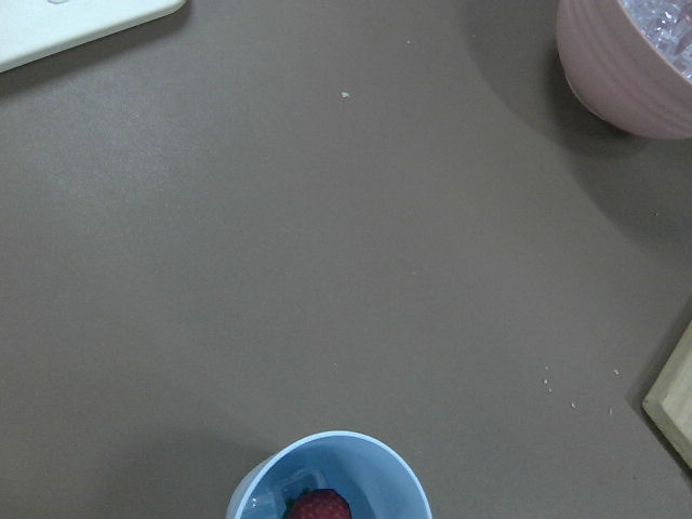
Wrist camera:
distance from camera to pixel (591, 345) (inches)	13.9
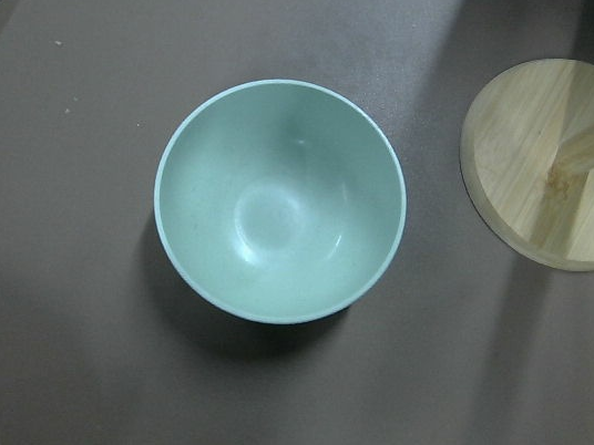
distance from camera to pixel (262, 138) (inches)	12.3
